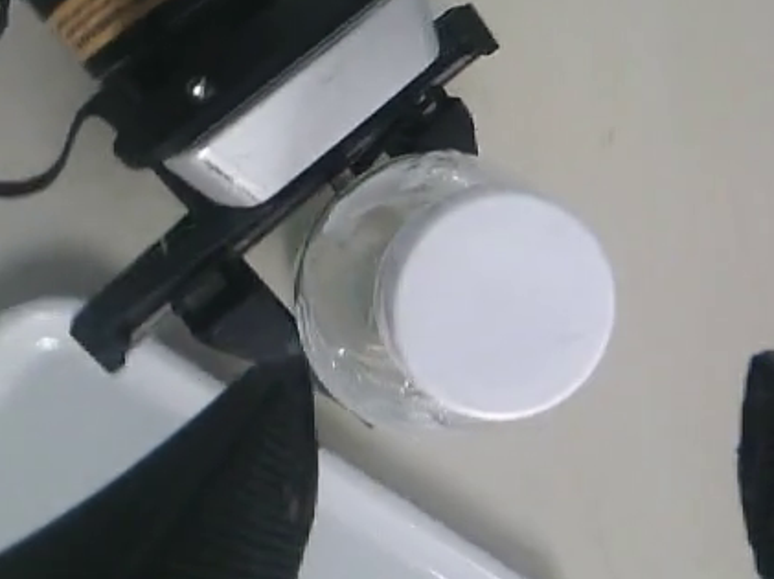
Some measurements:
In this photo, with respect to the white tray at (39,429), does the bottle appear left or right?
right

The direction from the white tray at (39,429) to the bottle in the image: down or up?
up

Does the cap at (493,285) have a width below 0.7 inches? Answer yes or no.
no

one word, left or right: which side of the white tray at (39,429) is the cap at (493,285) on in the picture?
right

Answer up or down. In the frame, which way is the white tray at (39,429) from the cap at (493,285)?
down

Seen from the camera, does the cap at (493,285) have to move closer or farther to get over to the white tray at (39,429)?
farther

